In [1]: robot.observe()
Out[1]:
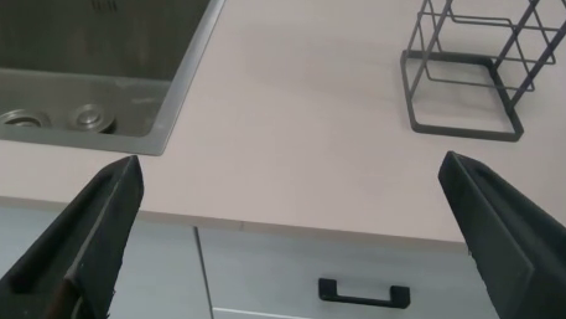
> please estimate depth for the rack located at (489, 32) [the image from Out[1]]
That's 59.0 centimeters.
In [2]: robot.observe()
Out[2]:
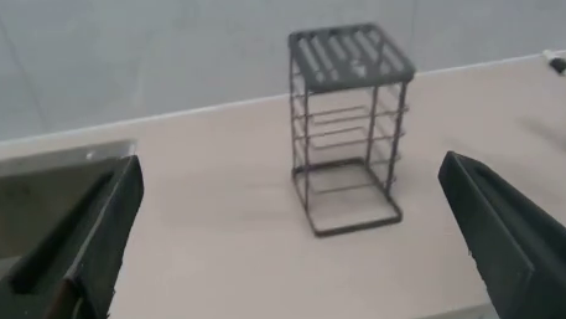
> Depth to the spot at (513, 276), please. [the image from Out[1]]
Close to 9.1 centimeters.
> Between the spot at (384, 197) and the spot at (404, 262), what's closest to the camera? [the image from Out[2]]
The spot at (404, 262).
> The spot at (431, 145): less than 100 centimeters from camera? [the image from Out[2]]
yep
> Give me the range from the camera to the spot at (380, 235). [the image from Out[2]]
47.3 centimeters.
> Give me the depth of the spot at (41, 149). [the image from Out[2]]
Around 72.0 centimeters.
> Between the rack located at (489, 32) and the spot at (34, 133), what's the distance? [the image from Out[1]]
Straight line: 59.4 centimeters.
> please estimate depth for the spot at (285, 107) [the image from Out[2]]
Depth: 81.0 centimeters.
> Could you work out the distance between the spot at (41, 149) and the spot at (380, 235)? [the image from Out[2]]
It's about 62.2 centimeters.
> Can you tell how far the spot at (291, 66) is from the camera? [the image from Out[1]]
It's 48.8 centimeters away.
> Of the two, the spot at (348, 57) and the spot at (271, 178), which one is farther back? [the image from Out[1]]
Probably the spot at (348, 57).
